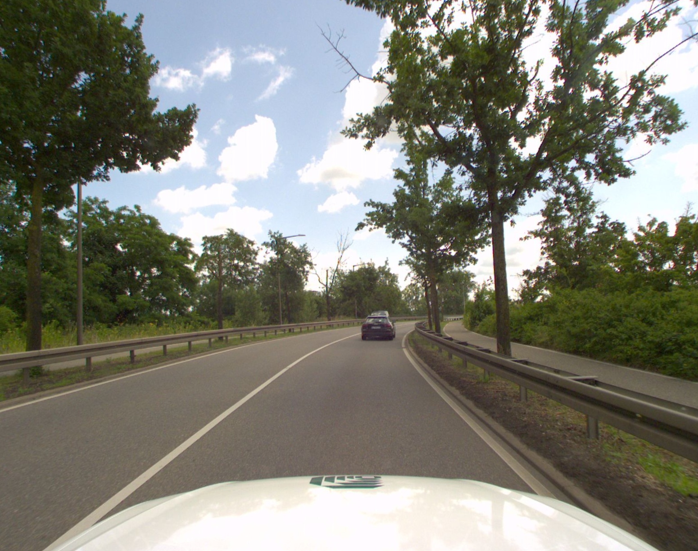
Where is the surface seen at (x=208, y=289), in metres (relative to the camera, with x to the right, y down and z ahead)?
(-15.82, 1.58, 48.69)

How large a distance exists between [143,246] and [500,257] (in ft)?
119

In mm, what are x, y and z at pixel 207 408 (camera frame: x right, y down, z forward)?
(-2277, 2108, 6811)

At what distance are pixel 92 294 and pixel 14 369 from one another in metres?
26.9

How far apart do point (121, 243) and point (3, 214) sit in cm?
977

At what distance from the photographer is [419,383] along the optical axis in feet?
30.2

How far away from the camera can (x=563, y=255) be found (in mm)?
18933

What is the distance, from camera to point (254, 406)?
270 inches

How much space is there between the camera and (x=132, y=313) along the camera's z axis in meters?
34.9

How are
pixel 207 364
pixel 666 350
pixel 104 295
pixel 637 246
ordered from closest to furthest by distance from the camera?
pixel 666 350, pixel 207 364, pixel 637 246, pixel 104 295

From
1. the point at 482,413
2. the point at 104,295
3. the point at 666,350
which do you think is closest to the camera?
the point at 482,413

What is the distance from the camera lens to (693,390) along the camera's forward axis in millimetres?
7022

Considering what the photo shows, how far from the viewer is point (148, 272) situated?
36145 mm

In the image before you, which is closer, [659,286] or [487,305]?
[659,286]

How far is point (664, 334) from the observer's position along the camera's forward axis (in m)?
9.04

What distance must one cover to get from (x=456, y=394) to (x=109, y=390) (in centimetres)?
662

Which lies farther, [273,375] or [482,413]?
[273,375]

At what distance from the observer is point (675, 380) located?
26.0ft

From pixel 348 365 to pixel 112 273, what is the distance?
32830mm

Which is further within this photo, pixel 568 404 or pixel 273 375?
pixel 273 375

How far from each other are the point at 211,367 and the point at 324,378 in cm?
396

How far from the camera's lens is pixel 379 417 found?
6200 millimetres

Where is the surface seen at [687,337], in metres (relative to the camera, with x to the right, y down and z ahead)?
(6.47, 1.19, 8.45)
